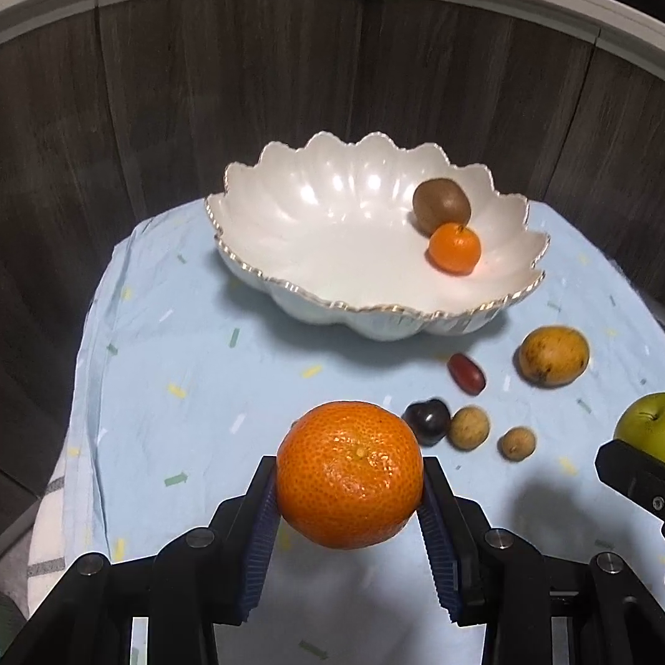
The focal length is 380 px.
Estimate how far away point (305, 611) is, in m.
0.168
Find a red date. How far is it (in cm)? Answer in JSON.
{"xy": [466, 373], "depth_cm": 25.9}
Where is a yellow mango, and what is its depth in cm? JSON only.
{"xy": [553, 355], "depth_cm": 25.1}
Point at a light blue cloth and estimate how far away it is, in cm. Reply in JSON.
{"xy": [204, 382], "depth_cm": 24.5}
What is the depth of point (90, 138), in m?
0.302
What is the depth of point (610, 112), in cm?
33.1
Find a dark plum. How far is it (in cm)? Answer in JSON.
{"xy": [425, 423], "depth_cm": 22.5}
